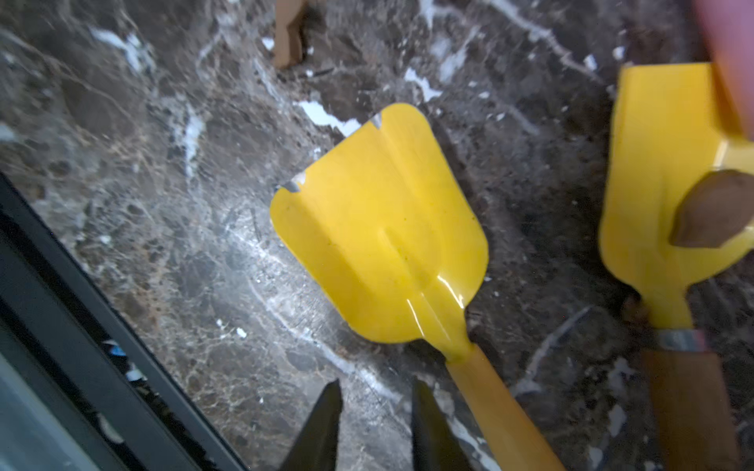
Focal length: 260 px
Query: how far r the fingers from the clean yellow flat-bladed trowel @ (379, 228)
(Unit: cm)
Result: 5.7
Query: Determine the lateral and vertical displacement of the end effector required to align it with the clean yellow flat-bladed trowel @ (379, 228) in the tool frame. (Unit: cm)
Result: right by 0.2 / up by 4.4
